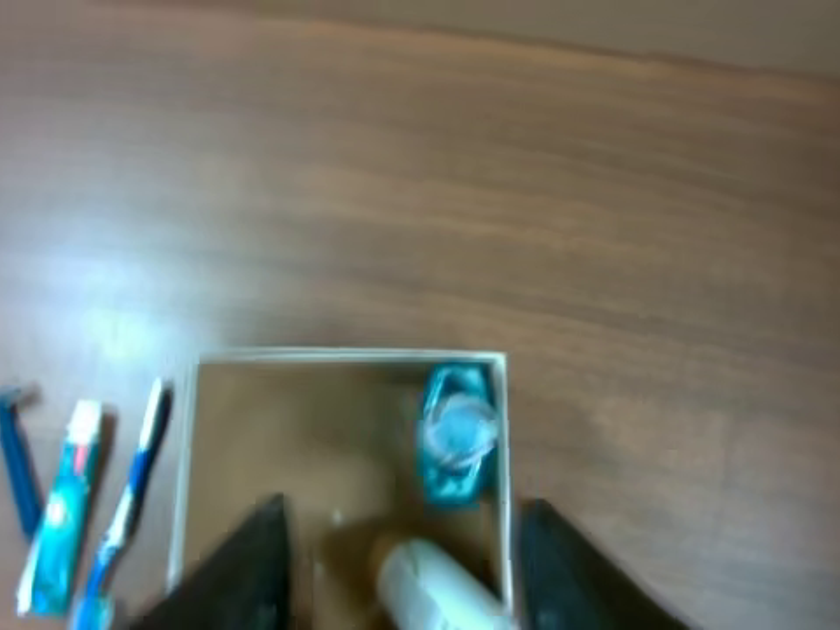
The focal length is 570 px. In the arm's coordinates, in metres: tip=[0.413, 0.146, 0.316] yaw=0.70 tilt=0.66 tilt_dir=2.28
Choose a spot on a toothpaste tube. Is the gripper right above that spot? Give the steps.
Toothpaste tube: pixel (44, 592)
Going straight down, the gripper lands at: (420, 474)
Gap right in the image ≈ -0.264 m
Gap up in the image ≈ -0.089 m
Image right, in the arm's axes = (cos(yaw), sin(yaw)) = (cos(0.70), sin(0.70)) = (0.765, 0.644)
Image up, in the arm's axes = (-sin(yaw), cos(yaw)) = (-0.644, 0.765)
Move = gap right * image right + gap up * image up = -0.264 * (0.765, 0.644) + (-0.089) * (-0.644, 0.765) = (-0.145, -0.238) m
New position = tip + move = (0.413, 0.146) + (-0.145, -0.238) = (0.268, -0.092) m
Distance to move = sqrt((-0.145)^2 + (-0.238)^2) = 0.279 m
Lined up (within 0.02 m)? 0.279 >= 0.02, so no
